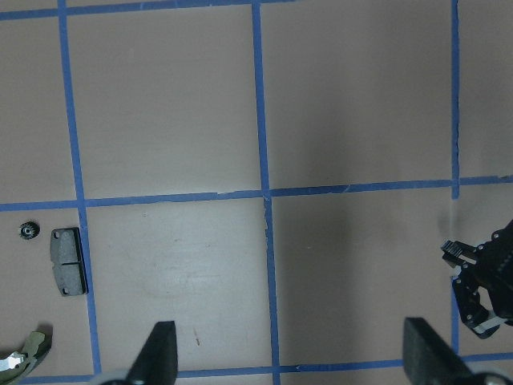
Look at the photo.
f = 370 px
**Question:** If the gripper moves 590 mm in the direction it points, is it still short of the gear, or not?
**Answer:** No

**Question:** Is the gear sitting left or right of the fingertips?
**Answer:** Left

